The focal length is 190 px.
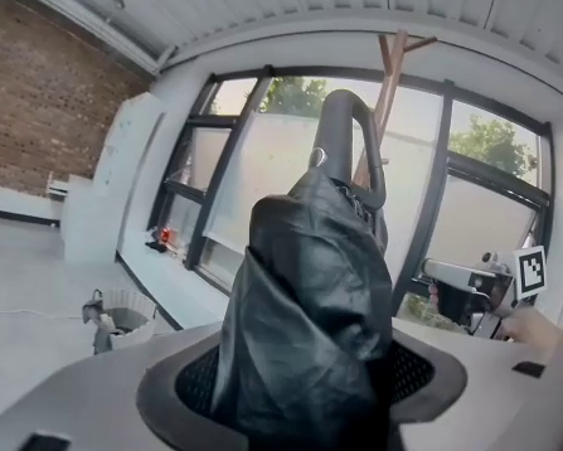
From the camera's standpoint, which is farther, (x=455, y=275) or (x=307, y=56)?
(x=307, y=56)

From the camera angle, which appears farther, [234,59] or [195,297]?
[234,59]

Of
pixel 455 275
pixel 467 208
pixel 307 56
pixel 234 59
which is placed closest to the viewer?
pixel 455 275

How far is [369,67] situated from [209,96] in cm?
193.4

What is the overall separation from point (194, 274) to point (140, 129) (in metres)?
1.633

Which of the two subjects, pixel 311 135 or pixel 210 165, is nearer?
pixel 311 135

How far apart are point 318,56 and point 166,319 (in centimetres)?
265.4

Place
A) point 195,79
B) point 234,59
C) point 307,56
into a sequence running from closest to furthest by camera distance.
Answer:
point 307,56, point 234,59, point 195,79

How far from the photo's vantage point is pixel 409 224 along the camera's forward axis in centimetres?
106.1

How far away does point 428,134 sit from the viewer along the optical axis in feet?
3.410

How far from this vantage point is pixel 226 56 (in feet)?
5.554

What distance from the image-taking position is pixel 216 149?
1936 mm

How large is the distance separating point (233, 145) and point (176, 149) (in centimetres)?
92.3

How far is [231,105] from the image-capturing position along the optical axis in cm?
194.1

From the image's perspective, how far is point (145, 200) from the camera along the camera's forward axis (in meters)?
2.061

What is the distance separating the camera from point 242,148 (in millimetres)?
1762

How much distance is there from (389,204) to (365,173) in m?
1.018

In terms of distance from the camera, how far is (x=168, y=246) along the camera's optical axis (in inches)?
77.64

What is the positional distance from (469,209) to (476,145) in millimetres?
487

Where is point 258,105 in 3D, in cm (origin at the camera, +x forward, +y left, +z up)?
(173.6, 25.2, 120.7)

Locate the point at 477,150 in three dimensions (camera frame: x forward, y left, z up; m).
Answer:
(0.859, -1.343, 0.534)

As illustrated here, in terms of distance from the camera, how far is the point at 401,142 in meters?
1.127

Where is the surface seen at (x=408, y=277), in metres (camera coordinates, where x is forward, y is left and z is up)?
(0.958, -0.749, -0.317)
